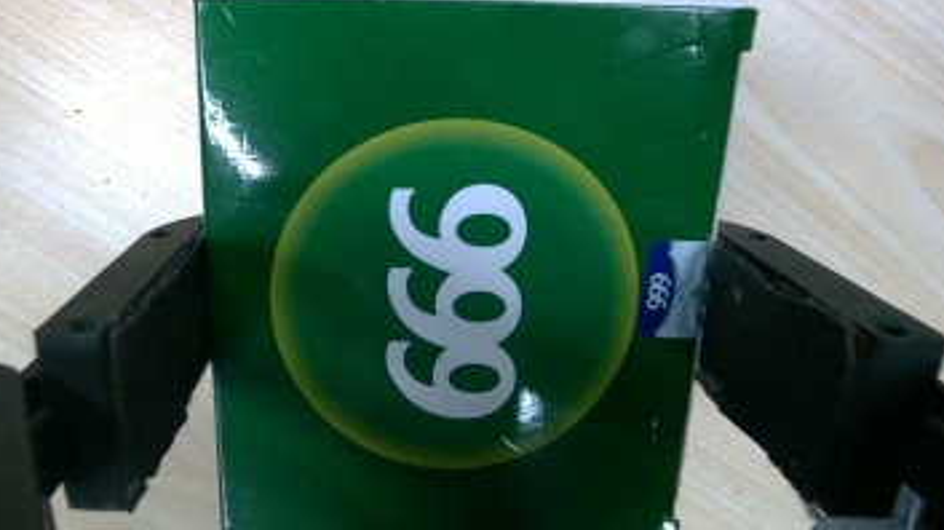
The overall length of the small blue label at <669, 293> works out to fourteen millimetres.
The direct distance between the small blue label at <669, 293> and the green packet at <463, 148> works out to thirty-eight millimetres.
